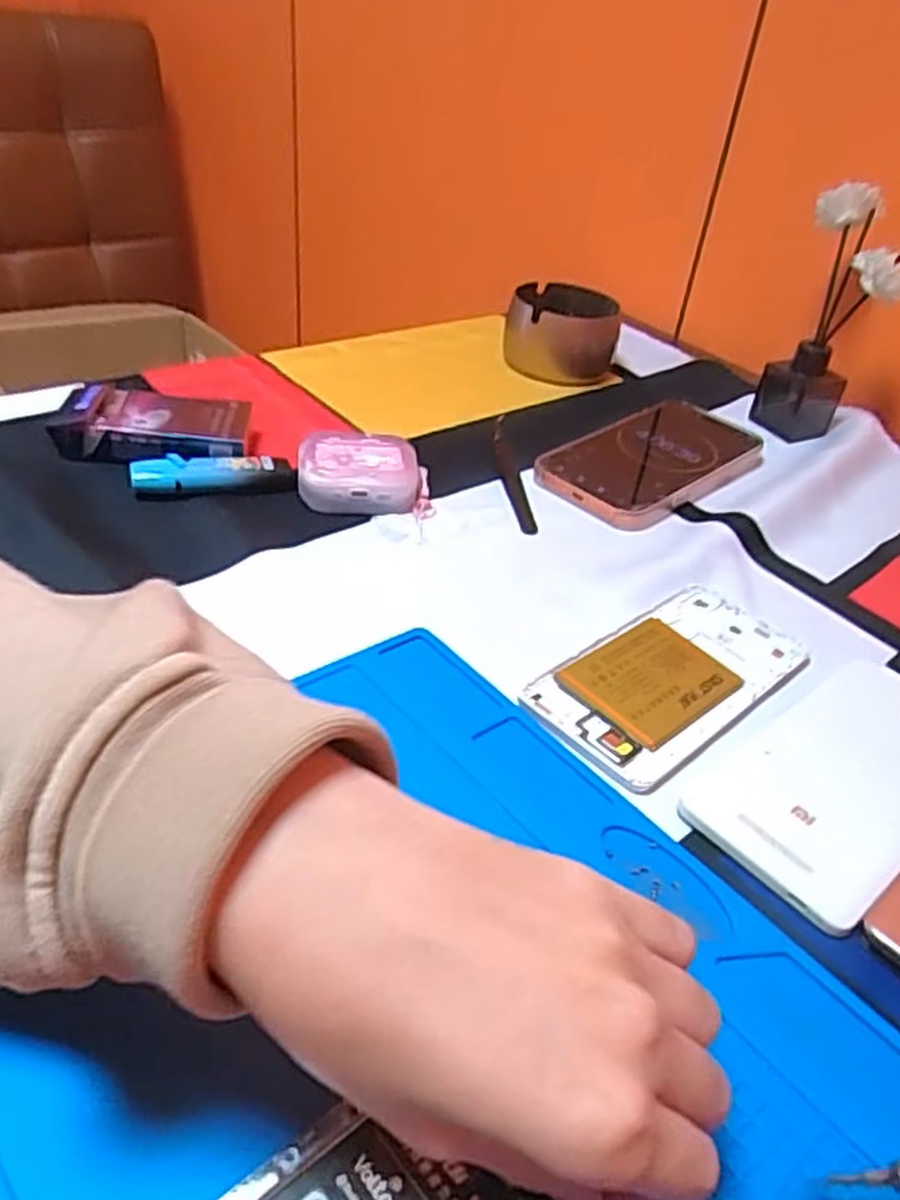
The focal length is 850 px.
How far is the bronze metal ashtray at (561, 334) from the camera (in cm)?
66.2
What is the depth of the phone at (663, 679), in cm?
39.0
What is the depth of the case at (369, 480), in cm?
47.5
